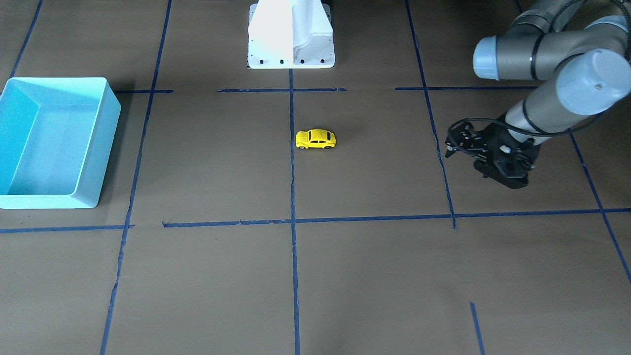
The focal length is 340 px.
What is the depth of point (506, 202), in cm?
88.1
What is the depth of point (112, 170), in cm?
86.8
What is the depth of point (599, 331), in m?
0.759
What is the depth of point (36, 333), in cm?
71.2
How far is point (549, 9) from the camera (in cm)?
60.6
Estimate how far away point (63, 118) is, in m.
0.917
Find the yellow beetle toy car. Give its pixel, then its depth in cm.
(310, 138), 89.6 cm
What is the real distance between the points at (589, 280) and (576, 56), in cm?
59.6
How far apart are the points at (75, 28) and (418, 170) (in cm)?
112.8
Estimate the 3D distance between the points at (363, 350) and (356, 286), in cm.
13.1
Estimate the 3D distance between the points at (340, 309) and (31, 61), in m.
1.112
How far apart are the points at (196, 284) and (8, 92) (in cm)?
66.9
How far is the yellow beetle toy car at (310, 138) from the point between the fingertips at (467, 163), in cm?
38.5
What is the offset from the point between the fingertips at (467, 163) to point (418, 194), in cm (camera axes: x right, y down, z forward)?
-5.8, 7.3, 15.0
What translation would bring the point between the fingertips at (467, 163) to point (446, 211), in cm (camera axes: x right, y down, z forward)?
0.8, 11.6, 13.4
